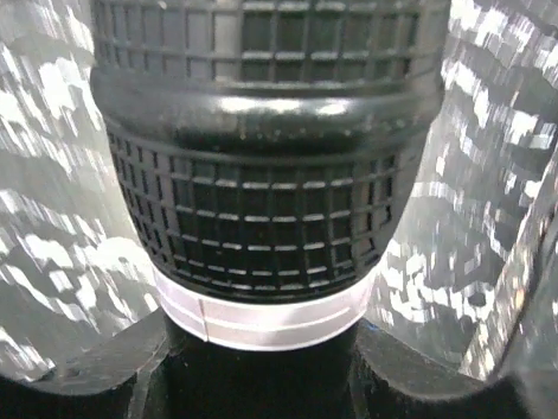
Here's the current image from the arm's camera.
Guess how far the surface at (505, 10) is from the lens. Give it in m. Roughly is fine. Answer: 0.39 m
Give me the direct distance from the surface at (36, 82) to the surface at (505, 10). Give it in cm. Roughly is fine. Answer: 37 cm
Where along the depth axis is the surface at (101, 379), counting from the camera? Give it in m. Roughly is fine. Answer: 0.07 m
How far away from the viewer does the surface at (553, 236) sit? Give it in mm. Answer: 404 mm
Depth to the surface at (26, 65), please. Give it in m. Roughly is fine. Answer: 0.33 m
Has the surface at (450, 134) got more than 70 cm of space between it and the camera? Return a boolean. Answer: false
